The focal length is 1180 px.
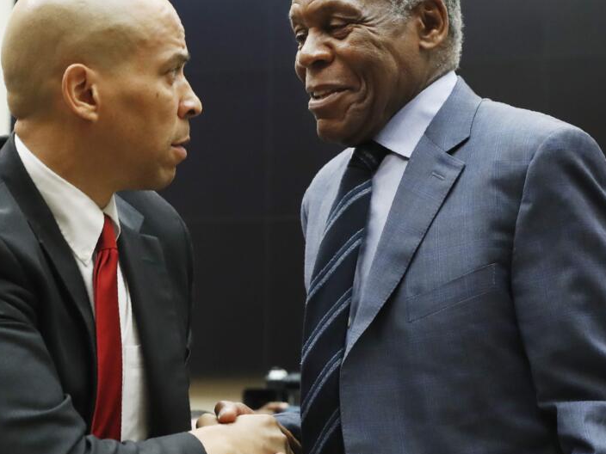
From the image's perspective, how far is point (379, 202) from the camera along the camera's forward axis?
1.90m

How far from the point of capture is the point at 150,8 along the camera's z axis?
174 centimetres

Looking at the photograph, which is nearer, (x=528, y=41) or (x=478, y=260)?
(x=478, y=260)

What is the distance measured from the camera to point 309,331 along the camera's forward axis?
6.26 feet

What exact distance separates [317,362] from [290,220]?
4466 mm

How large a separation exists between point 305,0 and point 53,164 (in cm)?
53

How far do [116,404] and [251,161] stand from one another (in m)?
4.73

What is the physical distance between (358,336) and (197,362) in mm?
4645

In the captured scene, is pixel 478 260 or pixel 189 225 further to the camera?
pixel 189 225

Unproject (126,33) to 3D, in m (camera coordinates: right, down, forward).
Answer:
(-0.26, -0.28, 1.72)

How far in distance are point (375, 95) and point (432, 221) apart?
274 mm

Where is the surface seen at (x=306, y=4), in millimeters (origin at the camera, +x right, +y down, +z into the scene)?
(5, -372, 1974)

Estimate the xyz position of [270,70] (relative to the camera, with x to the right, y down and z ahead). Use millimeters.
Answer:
(-176, -850, 6430)

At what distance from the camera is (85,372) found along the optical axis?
166 centimetres

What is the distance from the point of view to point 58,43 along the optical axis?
170 centimetres

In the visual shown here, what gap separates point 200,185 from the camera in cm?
639

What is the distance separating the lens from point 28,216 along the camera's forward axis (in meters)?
1.67

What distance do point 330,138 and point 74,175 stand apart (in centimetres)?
46

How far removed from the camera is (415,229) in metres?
1.79

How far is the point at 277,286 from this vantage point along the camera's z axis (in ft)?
20.6

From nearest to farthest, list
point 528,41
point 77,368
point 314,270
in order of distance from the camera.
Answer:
point 77,368, point 314,270, point 528,41

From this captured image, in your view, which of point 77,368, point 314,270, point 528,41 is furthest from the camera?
point 528,41
